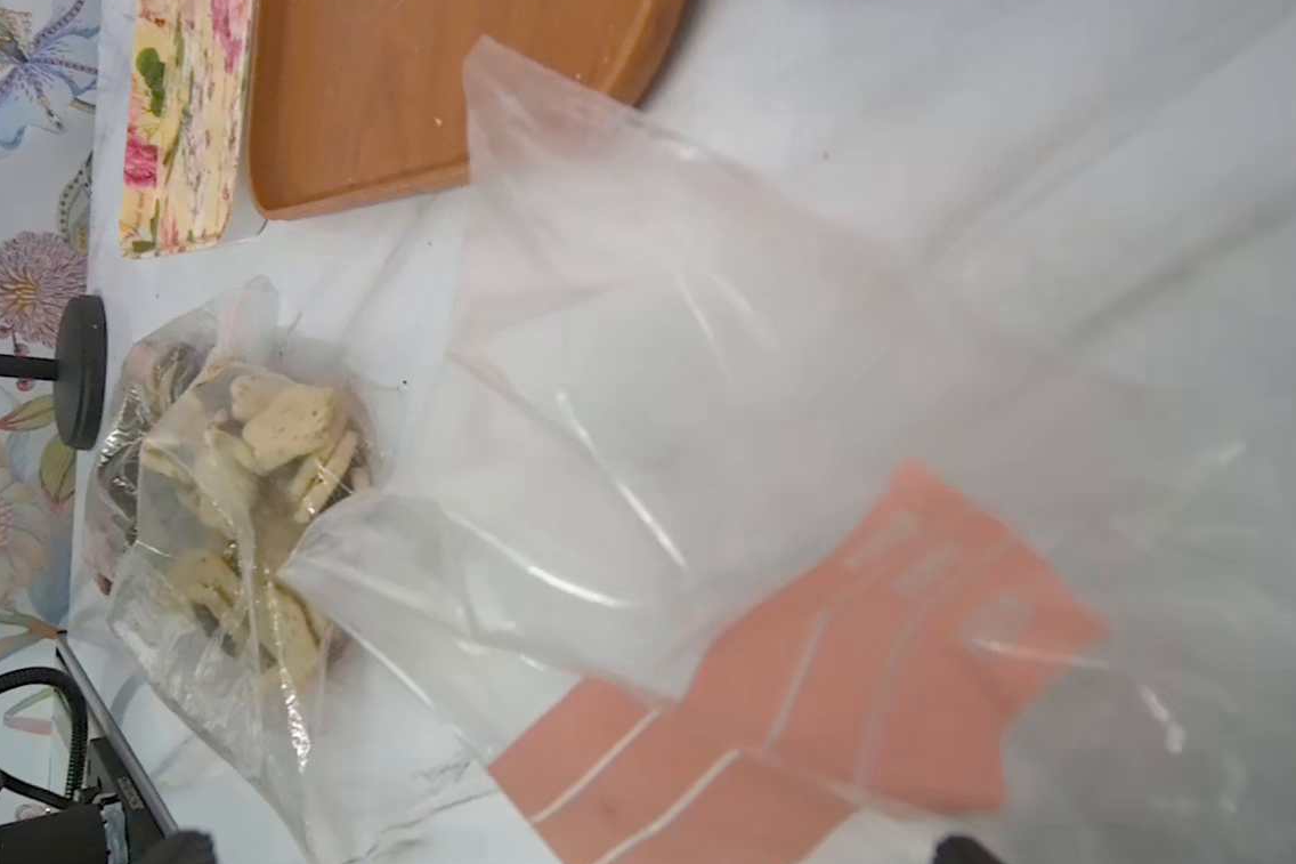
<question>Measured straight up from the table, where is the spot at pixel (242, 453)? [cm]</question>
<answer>It's 2.9 cm up.</answer>
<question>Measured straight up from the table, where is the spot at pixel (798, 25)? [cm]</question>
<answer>It's 0.0 cm up.</answer>
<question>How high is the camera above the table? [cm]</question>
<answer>It's 11.1 cm up.</answer>
